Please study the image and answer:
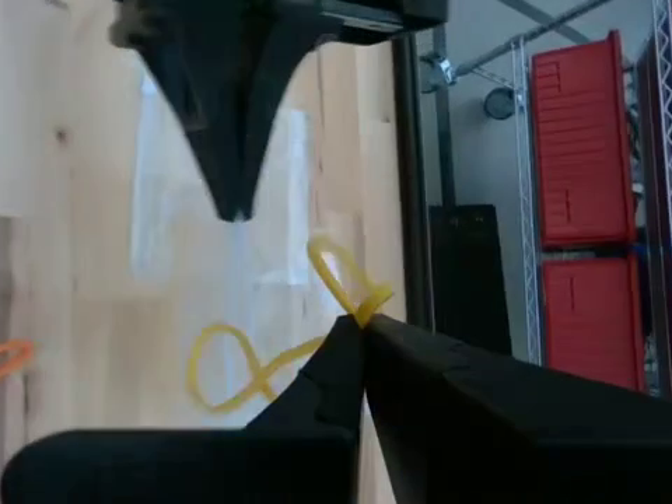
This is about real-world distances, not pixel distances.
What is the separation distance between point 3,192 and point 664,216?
46.86 inches

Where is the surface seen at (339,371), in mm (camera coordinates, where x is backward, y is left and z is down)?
(-73, 0, 19)

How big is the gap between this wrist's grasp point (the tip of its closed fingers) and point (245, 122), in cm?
9.1

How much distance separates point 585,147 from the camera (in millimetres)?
1226

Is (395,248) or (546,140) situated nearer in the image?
(395,248)

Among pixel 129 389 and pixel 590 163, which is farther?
pixel 590 163

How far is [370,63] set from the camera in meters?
0.48

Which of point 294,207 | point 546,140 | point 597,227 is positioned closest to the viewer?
point 294,207

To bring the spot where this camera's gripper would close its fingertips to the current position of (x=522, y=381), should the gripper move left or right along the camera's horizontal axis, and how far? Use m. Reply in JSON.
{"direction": "right", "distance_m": 0.021}

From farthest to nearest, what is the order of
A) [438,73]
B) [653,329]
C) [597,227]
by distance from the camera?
[438,73], [597,227], [653,329]

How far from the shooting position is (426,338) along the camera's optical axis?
0.296 ft

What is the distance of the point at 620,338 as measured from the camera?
1.14 meters

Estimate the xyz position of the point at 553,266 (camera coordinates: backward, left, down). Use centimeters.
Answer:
(-122.9, -57.9, 3.9)

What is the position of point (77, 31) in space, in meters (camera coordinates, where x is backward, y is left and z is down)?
(-0.315, 0.186, -0.158)

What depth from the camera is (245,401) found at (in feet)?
1.21

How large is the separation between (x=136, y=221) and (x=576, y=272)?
117.0cm

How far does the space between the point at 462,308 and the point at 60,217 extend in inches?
24.67

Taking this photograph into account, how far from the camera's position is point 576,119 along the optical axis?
124.5 centimetres

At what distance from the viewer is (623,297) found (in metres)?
1.15

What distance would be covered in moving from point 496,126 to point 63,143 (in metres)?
1.82

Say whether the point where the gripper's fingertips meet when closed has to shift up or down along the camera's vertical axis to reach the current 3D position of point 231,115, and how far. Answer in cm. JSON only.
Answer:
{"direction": "up", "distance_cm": 6.7}

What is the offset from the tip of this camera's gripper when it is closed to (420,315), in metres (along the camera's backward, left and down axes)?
(-0.367, -0.082, 0.047)

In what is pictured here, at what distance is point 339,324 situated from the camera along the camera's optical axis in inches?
3.81

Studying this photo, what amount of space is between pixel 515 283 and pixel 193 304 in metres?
1.11

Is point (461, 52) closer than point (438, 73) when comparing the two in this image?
No

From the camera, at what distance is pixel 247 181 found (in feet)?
0.55

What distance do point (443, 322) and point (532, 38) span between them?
3.280ft
